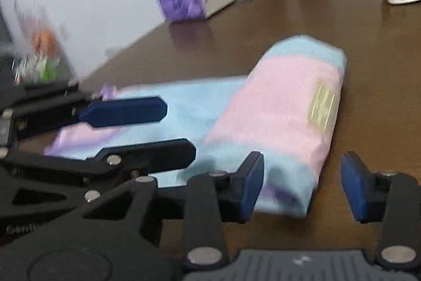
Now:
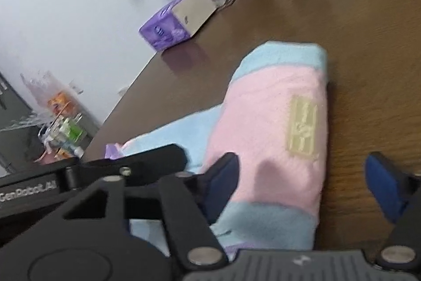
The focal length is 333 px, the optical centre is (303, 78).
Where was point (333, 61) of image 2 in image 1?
[346, 70]
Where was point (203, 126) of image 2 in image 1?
[214, 91]
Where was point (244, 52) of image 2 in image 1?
[261, 43]
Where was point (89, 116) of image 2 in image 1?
[67, 64]
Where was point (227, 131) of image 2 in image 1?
[252, 95]
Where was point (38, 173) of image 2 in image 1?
moved
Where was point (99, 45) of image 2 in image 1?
out of view
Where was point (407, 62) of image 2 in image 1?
[410, 86]
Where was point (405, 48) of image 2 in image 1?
[411, 76]
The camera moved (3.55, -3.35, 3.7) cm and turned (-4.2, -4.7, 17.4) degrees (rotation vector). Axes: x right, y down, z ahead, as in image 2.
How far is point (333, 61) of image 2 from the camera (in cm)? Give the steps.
Match in image 1: (346, 70)
Lens distortion: small
Without the rotation = (346, 70) rotated by (4.2, 4.7, -17.4) degrees = (366, 29)
Parallax in x = 366 − 333 = 33 px
Pixels from centre = 366 − 303 = 63 px
Depth = (focal length × move right − pixels from centre × move ahead) ÷ parallax = (333 × 3.55 − 63 × 3.7) ÷ 33 = (1182.15 − 233.1) ÷ 33 = 949.05 ÷ 33 = 28.8 cm
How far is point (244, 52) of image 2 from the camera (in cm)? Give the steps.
Match in image 1: (261, 43)
Lens distortion: small
Without the rotation = (261, 43) rotated by (4.2, 4.7, -17.4) degrees = (276, 29)
Parallax in x = 276 − 244 = 32 px
Pixels from centre = 276 − 303 = -27 px
Depth = (focal length × move right − pixels from centre × move ahead) ÷ parallax = (333 × 3.55 − (-27) × 3.7) ÷ 32 = (1182.15 − (-99.9)) ÷ 32 = 1282.05 ÷ 32 = 40.1 cm
